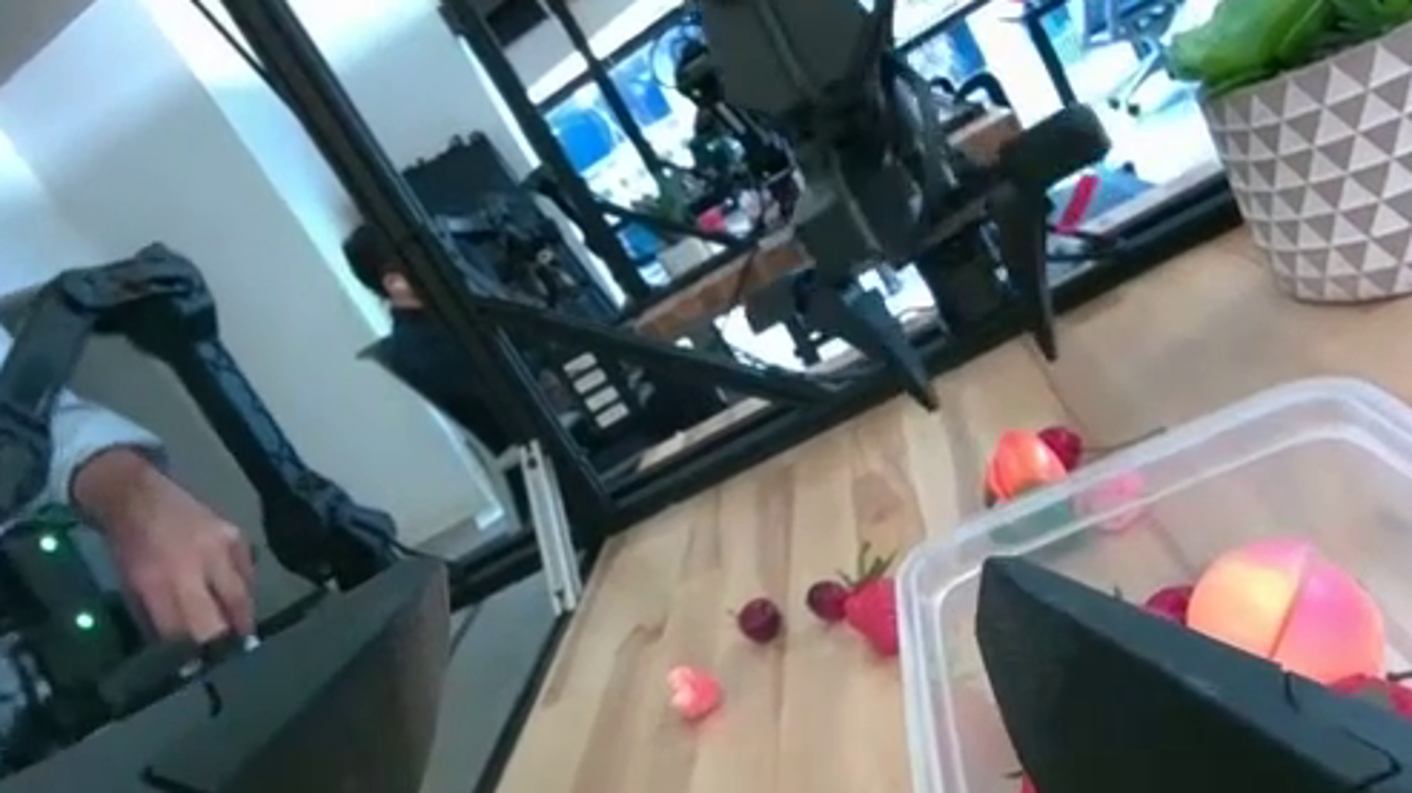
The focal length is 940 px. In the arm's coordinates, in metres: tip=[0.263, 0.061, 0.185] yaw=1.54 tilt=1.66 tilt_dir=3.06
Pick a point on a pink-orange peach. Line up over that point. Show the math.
Pink-orange peach: pixel (1275, 599)
Where the gripper would land: below the picture
Gap right in the picture ≈ 0.111 m
Gap up in the picture ≈ 0.149 m
Picture right, in the arm's axes = (cos(yaw), sin(yaw)) = (cos(1.54), sin(1.54)) = (0.031, 1.000)
Picture up, in the arm's axes = (-sin(yaw), cos(yaw)) = (-1.000, 0.031)
Move = gap right * picture right + gap up * picture up = 0.111 * (0.031, 1.000) + 0.149 * (-1.000, 0.031) = (-0.146, 0.116) m
Goal = tip + move = (0.263, 0.061) + (-0.146, 0.116) = (0.117, 0.177) m
Distance to move = sqrt((-0.146)^2 + 0.116^2) = 0.186 m
Already lined up (within 0.02 m)? 0.186 >= 0.02, so no
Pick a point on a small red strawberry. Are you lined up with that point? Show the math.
Small red strawberry: pixel (1061, 439)
Where the gripper would land: below the picture
Gap right in the picture ≈ 0.136 m
Gap up in the picture ≈ 0.380 m
Picture right, in the arm's axes = (cos(yaw), sin(yaw)) = (cos(1.54), sin(1.54)) = (0.031, 1.000)
Picture up, in the arm's axes = (-sin(yaw), cos(yaw)) = (-1.000, 0.031)
Move = gap right * picture right + gap up * picture up = 0.136 * (0.031, 1.000) + 0.380 * (-1.000, 0.031) = (-0.376, 0.148) m
Goal = tip + move = (0.263, 0.061) + (-0.376, 0.148) = (-0.113, 0.209) m
Distance to move = sqrt((-0.376)^2 + 0.148^2) = 0.404 m
Lined up (within 0.02 m)? 0.404 >= 0.02, so no
